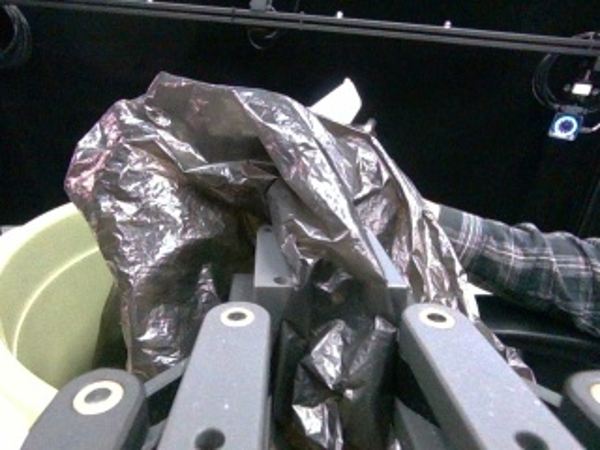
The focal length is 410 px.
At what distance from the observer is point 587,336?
0.490 metres

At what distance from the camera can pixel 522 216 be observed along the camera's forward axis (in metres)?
1.393

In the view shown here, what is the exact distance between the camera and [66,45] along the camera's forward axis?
1304mm

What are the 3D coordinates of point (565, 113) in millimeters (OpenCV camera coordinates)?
(763, -323, 1215)

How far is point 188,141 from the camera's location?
0.427ft

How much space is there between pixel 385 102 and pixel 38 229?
1.220 meters

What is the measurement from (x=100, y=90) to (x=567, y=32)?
1.436 metres

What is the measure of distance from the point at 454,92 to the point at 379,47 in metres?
0.265

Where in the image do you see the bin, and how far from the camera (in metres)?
(51, 291), 0.200 metres

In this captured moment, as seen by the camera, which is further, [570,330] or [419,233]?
[570,330]

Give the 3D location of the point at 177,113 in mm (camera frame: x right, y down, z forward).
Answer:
(-41, -37, 133)

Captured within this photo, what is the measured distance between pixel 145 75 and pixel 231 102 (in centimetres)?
138.3

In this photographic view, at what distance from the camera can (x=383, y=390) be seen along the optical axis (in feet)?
0.260

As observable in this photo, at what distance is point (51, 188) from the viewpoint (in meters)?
1.545

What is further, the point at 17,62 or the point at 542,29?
the point at 17,62

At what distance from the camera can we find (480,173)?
135.4 cm

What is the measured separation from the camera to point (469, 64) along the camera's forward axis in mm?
1216

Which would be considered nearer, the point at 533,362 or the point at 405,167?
the point at 533,362

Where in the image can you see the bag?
[254,225]
